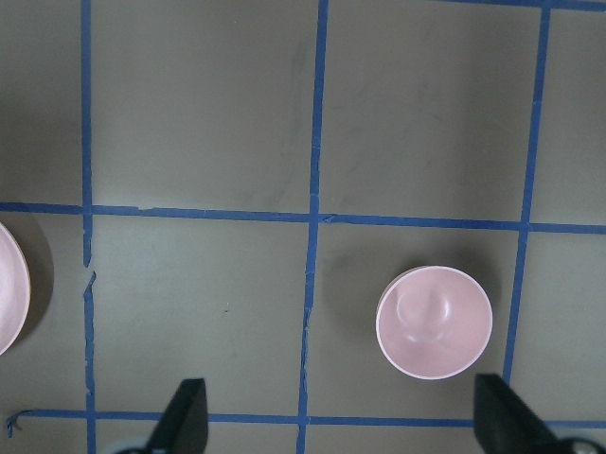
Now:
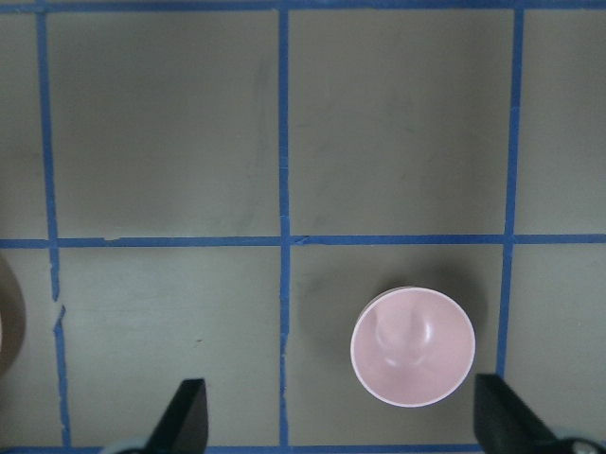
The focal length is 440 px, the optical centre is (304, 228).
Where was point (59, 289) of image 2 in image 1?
[90, 256]
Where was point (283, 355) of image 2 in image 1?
[305, 328]
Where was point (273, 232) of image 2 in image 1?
[302, 209]
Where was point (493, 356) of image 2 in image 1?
[504, 336]
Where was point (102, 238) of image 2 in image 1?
[136, 207]
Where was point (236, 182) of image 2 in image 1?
[269, 159]
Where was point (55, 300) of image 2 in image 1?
[86, 266]
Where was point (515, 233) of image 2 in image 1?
[530, 220]
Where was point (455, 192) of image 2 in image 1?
[477, 179]
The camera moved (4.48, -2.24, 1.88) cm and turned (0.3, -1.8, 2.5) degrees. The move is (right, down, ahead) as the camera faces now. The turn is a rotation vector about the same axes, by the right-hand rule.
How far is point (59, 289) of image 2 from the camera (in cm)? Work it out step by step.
Match in image 1: (90, 256)
Lens distortion: small
Corrected for the turn = (90, 256) rotated by (-0.3, 1.8, -2.5) degrees = (108, 267)
Disparity in x = 108 - 59 = 49 px
Pixels from centre = 108 - 304 = -196 px
Depth = (focal length * move right - pixels from centre * move ahead) / disparity = (440 * 4.48 - (-196) * 1.88) / 49 = (1971.2 - (-368.48)) / 49 = 2339.68 / 49 = 47.7 cm
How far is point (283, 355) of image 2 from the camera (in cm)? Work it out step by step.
Match in image 1: (305, 328)
Lens distortion: small
Corrected for the turn = (305, 328) rotated by (-0.3, 1.8, -2.5) degrees = (323, 330)
Disparity in x = 323 - 283 = 40 px
Pixels from centre = 323 - 304 = 19 px
Depth = (focal length * move right - pixels from centre * move ahead) / disparity = (440 * 4.48 - 19 * 1.88) / 40 = (1971.2 - 35.72) / 40 = 1935.48 / 40 = 48.4 cm
